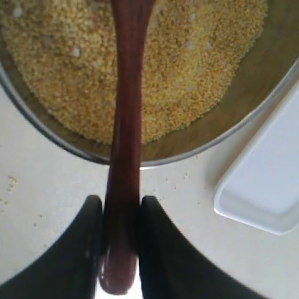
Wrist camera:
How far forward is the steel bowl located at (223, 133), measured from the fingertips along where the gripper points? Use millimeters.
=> 28 mm
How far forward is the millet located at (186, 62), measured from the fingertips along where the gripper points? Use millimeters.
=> 36 mm
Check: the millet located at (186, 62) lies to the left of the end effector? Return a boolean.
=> false
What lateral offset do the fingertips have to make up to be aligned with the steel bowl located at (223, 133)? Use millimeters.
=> right by 46 mm
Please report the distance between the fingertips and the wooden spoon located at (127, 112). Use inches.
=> 1.7 in
